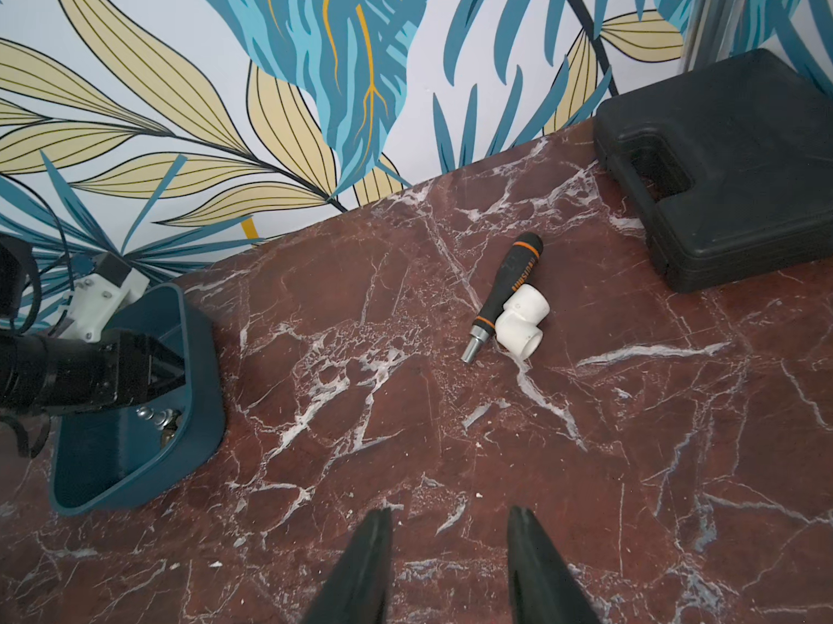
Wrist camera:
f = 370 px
Input: what's the in-plane offset to the black case seen at (771, 166) from the tool tip's line
Give it in m. Reply in plain English.
Output: 0.287 m to the right and 0.054 m up, then it's aligned.
Input: Along the approach direction, how far must the gripper still advance to reach the black case seen at (771, 166)? Give it in m. Tell me briefly.
Output: Roughly 0.288 m.
